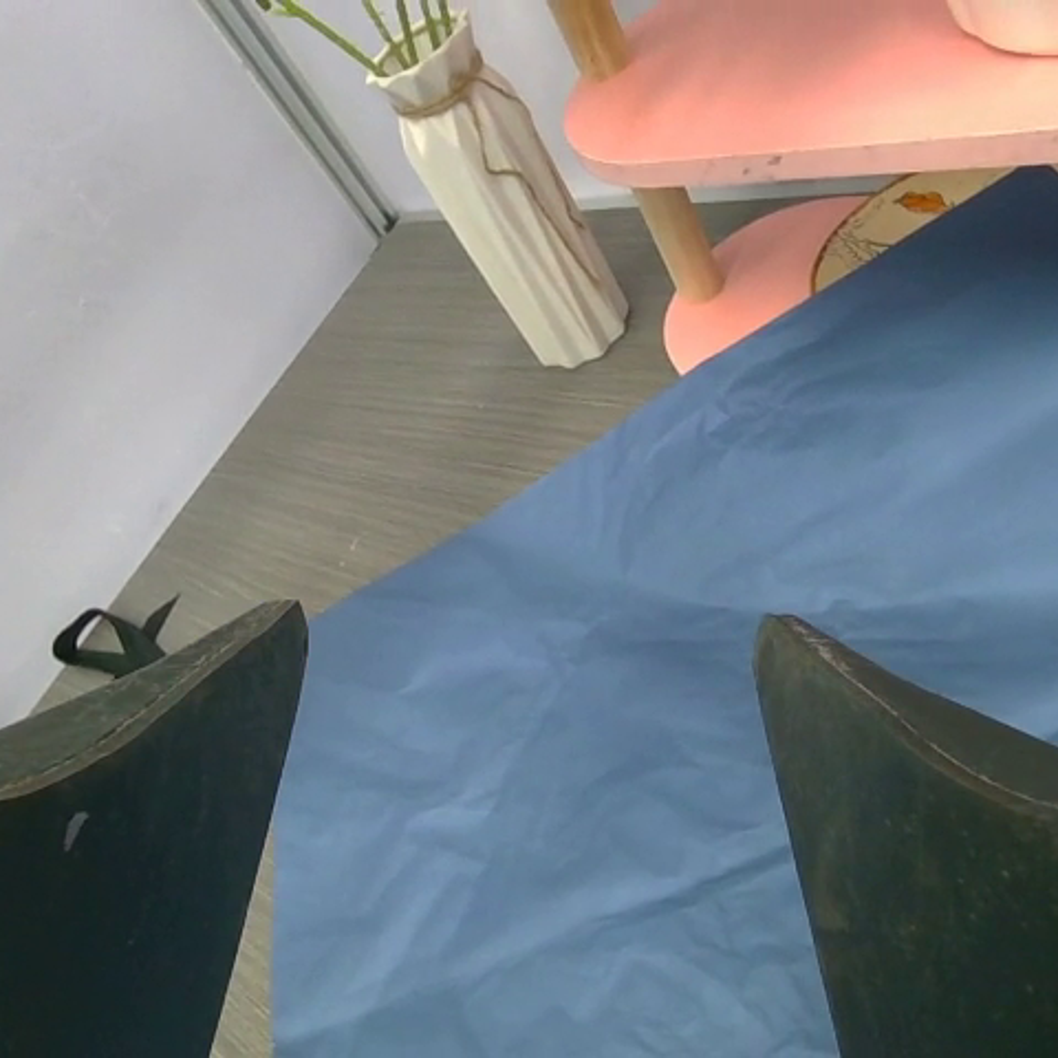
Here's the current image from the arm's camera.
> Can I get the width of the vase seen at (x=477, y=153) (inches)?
About 3.1 in
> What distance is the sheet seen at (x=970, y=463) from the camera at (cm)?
About 41.0 cm
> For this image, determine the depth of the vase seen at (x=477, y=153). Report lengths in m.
About 0.517 m
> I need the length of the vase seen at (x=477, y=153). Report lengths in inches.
About 9.3 in
